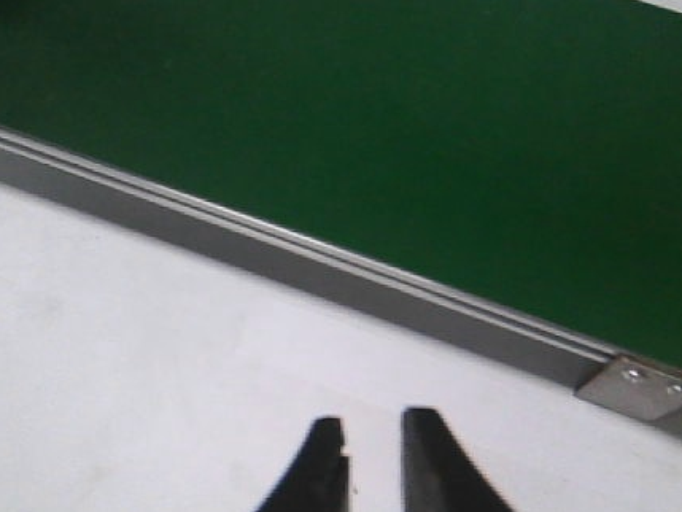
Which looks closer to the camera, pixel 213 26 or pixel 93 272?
pixel 213 26

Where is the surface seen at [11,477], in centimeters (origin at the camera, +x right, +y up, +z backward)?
(-13.7, -9.3, -33.5)

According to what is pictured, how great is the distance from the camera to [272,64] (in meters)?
0.32

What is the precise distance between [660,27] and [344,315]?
181 millimetres

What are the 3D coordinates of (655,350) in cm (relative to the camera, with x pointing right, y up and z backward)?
(11.2, -3.4, -27.5)

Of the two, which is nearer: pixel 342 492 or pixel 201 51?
pixel 342 492

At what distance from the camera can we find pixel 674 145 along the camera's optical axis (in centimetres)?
30.3

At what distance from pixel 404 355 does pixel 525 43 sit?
14.2 cm

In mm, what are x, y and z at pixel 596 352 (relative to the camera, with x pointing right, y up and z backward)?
(94, -35, -284)

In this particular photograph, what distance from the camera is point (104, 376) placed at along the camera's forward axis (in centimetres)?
34.9

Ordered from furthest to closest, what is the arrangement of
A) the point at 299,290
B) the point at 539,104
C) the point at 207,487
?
the point at 299,290 > the point at 207,487 > the point at 539,104

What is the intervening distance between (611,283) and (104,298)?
221 millimetres

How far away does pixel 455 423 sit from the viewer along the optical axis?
13.25 inches

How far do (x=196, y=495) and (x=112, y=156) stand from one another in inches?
5.62

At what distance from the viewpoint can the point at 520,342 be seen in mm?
310

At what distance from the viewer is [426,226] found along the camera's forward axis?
294 mm

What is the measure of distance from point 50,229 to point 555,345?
0.24 meters

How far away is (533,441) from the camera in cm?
33.3

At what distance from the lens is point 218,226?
31.6 cm

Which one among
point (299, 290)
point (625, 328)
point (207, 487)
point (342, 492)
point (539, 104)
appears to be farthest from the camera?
point (299, 290)

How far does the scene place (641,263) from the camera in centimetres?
28.7

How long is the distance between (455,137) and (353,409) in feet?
0.41

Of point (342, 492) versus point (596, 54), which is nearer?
point (342, 492)
